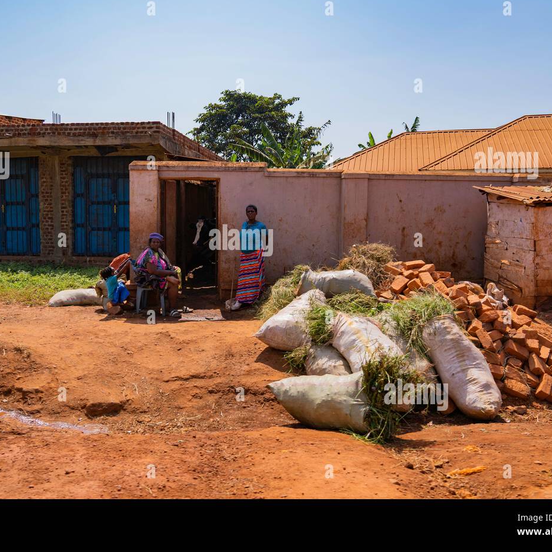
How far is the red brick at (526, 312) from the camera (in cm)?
699.6
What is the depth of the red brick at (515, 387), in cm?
587.9
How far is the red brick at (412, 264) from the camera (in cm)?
784.4
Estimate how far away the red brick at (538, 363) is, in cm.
616.0
